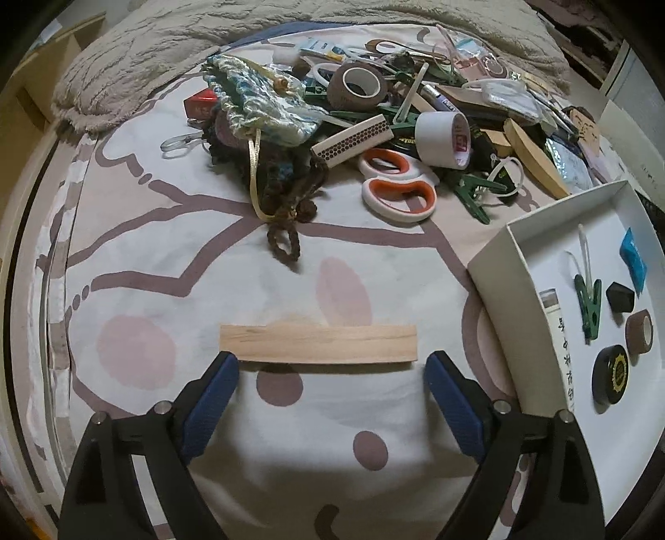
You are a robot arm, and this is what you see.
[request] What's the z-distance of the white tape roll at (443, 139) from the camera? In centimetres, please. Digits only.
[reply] 13.8
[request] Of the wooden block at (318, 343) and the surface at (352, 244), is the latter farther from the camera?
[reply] yes
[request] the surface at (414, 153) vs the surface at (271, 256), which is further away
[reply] surface at (414, 153)
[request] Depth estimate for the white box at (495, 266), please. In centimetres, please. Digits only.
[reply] 11.3
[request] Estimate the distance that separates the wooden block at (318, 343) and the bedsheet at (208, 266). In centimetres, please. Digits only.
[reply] 7.8
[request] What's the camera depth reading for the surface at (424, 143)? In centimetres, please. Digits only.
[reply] 14.8
